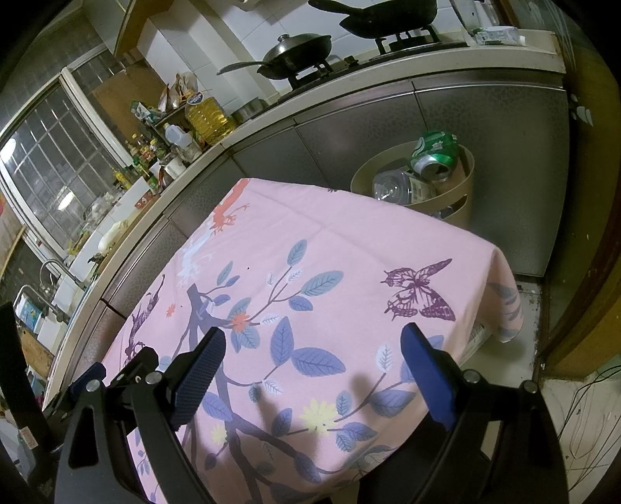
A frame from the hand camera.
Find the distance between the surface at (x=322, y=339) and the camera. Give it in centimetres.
Approx. 21.2 cm.
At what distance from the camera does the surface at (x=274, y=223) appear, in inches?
Approx. 14.6 in.
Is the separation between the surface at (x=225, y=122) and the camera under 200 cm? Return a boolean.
True
